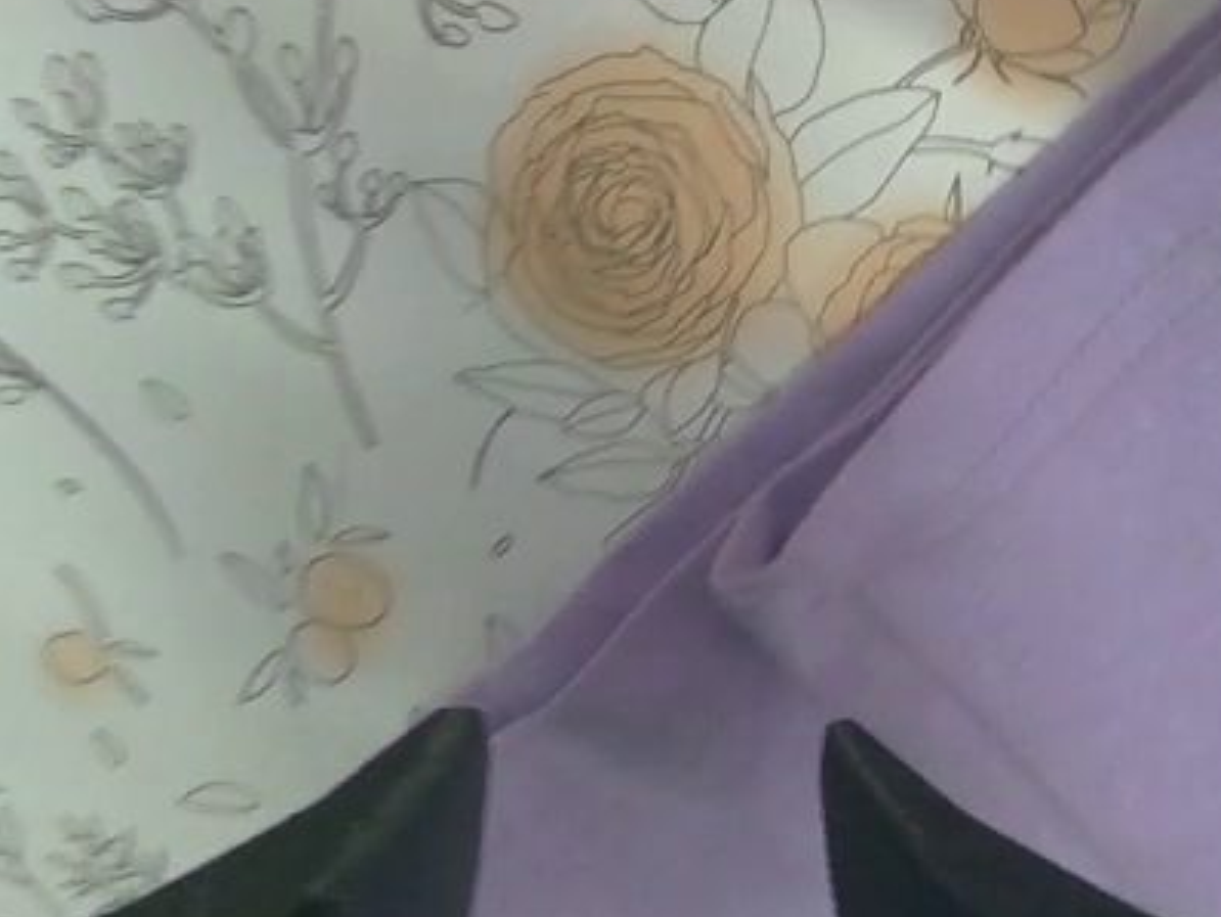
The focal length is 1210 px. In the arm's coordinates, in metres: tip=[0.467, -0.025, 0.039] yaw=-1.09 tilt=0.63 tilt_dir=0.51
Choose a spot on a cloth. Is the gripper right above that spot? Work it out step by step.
Cloth: at (1213, 525)
Spot straight below the gripper: (648, 690)
Offset right in the image ≈ 0.076 m
Offset up in the image ≈ 0.025 m
Image right, in the arm's axes = (cos(yaw), sin(yaw)) = (cos(-1.09), sin(-1.09)) = (0.462, -0.887)
Image up, in the arm's axes = (-sin(yaw), cos(yaw)) = (0.887, 0.462)
Move = offset right × image right + offset up × image up = 0.076 × (0.462, -0.887) + 0.025 × (0.887, 0.462) = (0.057, -0.056) m
New position = tip + move = (0.467, -0.025) + (0.057, -0.056) = (0.524, -0.081) m
Distance to move = √(0.057² + (-0.056)²) = 0.080 m
Lined up (within 0.02 m)? 0.080 ≥ 0.02, so no
